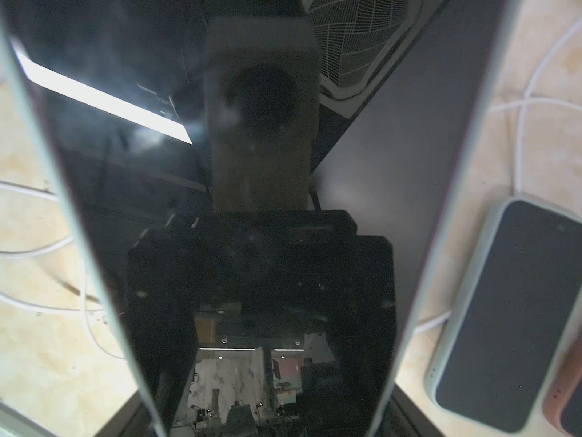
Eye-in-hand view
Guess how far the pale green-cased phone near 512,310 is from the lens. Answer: 182 millimeters
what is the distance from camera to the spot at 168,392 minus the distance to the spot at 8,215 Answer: -111 millimeters
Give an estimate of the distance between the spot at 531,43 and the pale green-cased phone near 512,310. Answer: 177 millimeters
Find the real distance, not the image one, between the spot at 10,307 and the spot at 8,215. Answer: 68 millimeters
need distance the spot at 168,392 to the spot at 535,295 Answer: 235 millimeters
